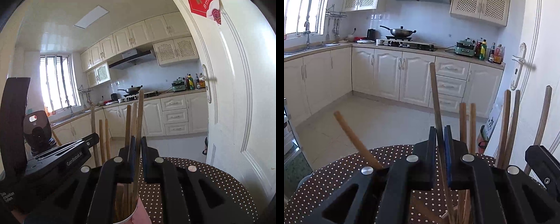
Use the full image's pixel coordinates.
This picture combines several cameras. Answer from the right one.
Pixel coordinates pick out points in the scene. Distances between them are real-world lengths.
spatial distance point (376,13) to point (453,54): 1.5 meters
spatial distance point (432,121) to point (354,46): 1.4 meters
spatial distance point (406,21) to point (467,76): 1.2 meters
depth to point (432,121): 1.7 meters
point (467,76) z-depth: 1.5 meters
